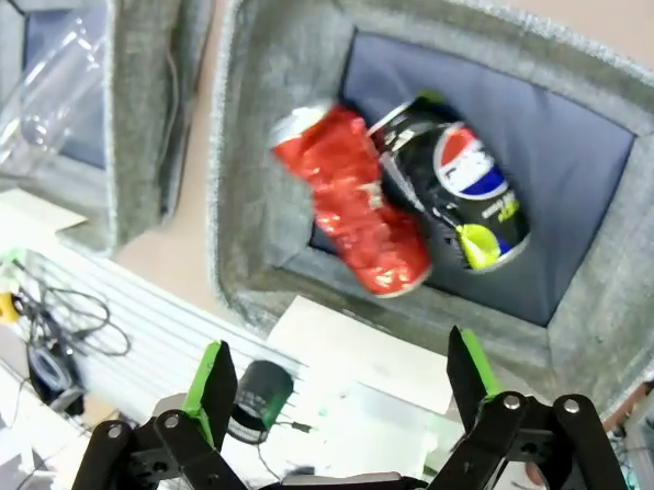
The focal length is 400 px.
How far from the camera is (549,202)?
25.0 cm

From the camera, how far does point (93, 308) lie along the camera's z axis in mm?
641

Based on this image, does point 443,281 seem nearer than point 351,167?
No

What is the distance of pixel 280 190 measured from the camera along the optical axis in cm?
28.3

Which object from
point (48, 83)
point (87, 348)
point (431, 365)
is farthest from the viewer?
point (87, 348)

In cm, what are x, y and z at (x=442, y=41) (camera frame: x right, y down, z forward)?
(7.3, -12.9, 22.2)

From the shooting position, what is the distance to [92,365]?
732 mm

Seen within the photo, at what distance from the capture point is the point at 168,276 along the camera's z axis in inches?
14.90

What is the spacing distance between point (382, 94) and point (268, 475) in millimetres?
713

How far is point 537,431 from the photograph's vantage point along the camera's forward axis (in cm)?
8.6

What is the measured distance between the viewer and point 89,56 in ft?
1.003

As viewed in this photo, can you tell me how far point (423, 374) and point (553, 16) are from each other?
0.262 m

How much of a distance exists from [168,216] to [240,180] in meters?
0.132

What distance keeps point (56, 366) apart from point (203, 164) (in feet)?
2.449

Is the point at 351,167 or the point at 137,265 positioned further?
the point at 137,265

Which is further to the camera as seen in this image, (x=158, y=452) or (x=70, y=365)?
(x=70, y=365)

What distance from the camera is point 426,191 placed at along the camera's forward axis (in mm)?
230

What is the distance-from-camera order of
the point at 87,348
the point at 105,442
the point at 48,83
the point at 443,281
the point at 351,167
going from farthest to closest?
the point at 87,348
the point at 48,83
the point at 443,281
the point at 351,167
the point at 105,442

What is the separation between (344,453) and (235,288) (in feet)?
0.935

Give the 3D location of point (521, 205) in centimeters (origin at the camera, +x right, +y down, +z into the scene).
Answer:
(13.7, -2.8, 25.7)

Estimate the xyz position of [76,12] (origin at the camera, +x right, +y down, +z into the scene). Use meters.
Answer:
(-0.247, -0.232, 0.290)

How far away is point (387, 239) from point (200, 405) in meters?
0.162

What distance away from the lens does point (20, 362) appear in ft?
2.494
